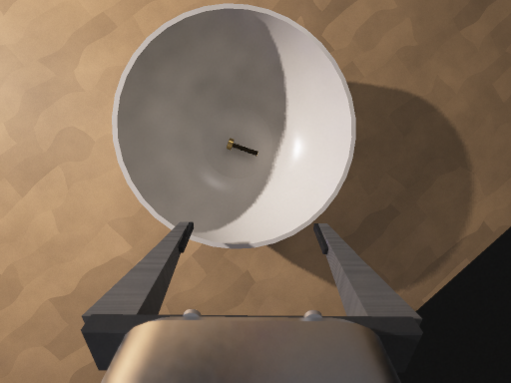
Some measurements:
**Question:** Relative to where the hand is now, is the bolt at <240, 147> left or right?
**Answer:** Left

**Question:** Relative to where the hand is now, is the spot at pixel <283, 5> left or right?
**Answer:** Right

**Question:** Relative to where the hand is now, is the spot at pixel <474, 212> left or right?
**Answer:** Right

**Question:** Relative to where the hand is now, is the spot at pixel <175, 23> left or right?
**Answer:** Left

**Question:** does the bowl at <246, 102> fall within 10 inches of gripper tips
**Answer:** Yes

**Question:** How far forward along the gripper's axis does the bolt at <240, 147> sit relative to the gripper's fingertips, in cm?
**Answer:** 8.0 centimetres

